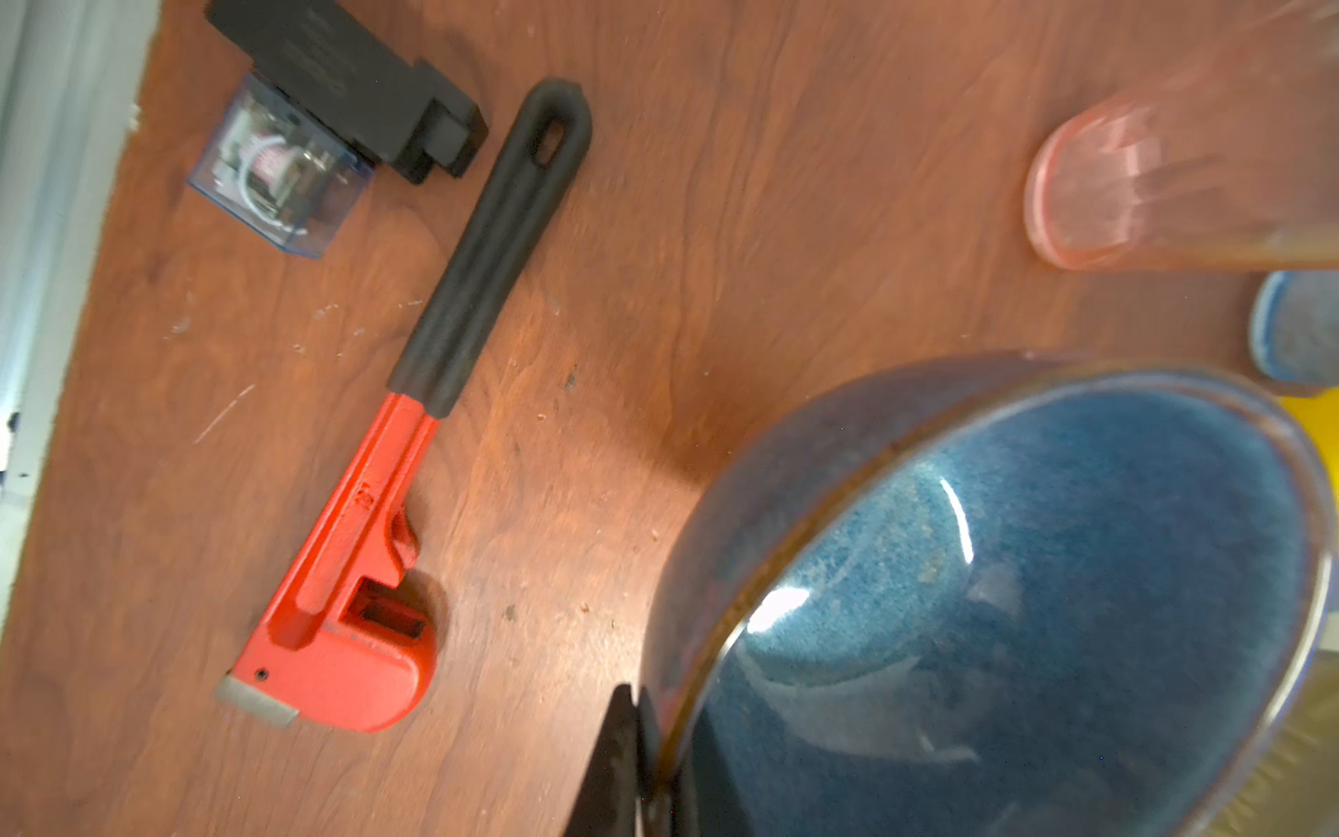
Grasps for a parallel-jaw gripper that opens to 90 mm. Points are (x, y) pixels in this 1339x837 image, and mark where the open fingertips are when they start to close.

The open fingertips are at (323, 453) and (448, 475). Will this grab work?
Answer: Yes

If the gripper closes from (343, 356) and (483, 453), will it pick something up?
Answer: Yes

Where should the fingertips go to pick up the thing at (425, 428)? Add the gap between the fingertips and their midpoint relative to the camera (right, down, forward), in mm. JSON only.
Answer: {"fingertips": [[356, 372], [476, 437]], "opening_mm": 44, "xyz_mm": [-86, -9, 168]}

